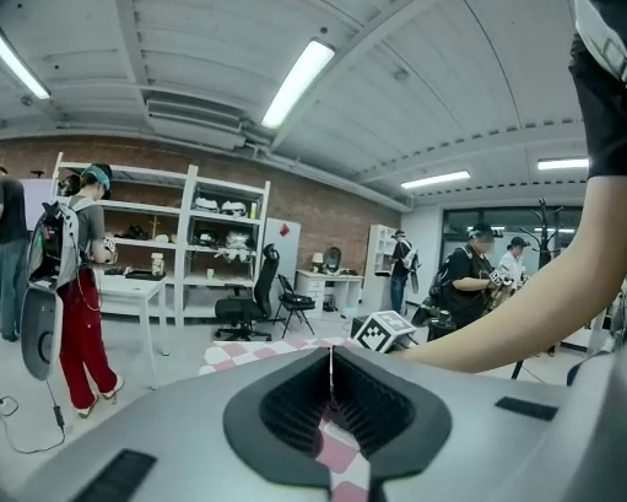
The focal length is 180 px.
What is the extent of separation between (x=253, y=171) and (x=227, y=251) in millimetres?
1571

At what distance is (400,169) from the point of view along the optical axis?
2811 mm

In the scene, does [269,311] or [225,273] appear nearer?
[269,311]

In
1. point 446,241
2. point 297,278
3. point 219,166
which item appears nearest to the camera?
point 219,166

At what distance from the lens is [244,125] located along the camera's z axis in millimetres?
2364

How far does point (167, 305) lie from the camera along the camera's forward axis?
2.207 metres

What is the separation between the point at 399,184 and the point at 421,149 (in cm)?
153.8

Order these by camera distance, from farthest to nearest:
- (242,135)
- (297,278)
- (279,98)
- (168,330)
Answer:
1. (297,278)
2. (242,135)
3. (168,330)
4. (279,98)

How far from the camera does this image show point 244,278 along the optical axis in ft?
9.052

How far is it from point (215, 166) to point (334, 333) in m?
3.218

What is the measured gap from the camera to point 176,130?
6.846 feet

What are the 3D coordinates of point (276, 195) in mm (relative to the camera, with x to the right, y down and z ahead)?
(-664, -985, 3232)

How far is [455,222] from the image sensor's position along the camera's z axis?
385.3 cm

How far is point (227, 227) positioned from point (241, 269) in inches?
27.25

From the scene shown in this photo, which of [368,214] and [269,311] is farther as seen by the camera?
[368,214]

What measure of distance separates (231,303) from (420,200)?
15.961ft

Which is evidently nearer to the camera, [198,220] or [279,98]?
[279,98]

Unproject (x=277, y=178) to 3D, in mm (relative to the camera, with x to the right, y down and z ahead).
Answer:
(-652, -1302, 3214)

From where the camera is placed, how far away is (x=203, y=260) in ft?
8.753

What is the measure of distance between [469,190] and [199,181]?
16.883ft

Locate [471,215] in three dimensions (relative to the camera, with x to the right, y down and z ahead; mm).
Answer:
(3825, -894, 3555)

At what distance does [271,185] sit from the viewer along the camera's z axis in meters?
3.174

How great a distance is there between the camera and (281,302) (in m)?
2.509
